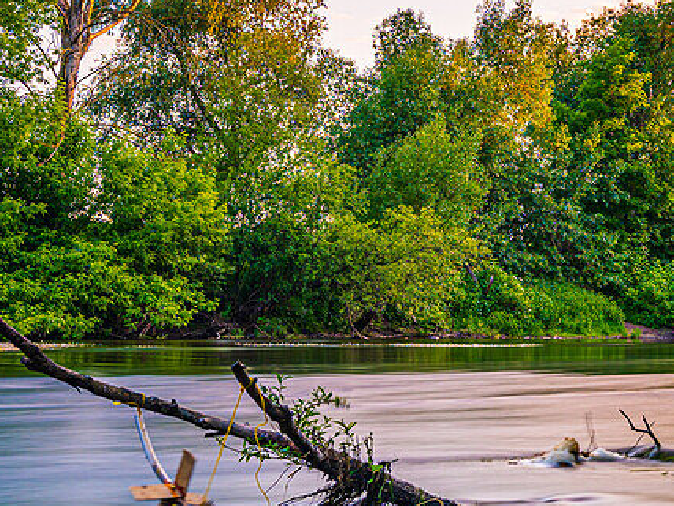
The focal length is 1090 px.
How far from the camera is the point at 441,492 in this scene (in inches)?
215

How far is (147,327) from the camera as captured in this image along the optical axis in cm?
2601

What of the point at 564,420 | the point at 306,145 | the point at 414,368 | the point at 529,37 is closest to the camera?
the point at 564,420

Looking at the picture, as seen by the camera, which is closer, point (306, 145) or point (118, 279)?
point (118, 279)

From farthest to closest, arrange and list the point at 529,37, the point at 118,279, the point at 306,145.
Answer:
1. the point at 529,37
2. the point at 306,145
3. the point at 118,279

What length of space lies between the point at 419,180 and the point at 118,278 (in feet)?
32.6

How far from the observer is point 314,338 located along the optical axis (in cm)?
2748

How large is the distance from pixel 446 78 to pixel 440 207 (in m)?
5.96

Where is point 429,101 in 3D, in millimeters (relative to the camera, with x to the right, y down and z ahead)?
(2868, -4650, 33753)

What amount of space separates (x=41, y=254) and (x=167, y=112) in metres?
11.9

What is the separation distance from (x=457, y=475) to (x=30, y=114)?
19.7 meters

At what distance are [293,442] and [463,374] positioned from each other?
10295 millimetres

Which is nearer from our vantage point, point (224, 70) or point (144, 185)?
point (144, 185)

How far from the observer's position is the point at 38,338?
82.5 feet

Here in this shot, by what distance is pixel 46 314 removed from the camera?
2274 cm

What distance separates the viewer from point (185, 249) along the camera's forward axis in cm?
2526

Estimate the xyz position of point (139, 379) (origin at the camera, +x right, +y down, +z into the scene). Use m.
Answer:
(-2.23, 1.47, 13.24)

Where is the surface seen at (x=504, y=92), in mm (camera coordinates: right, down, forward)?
(5544, -5320, 35836)

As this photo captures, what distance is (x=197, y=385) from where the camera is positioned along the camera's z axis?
1255 centimetres

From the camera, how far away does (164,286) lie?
24246 mm

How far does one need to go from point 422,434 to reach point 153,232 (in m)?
17.3

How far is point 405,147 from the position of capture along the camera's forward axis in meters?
30.9
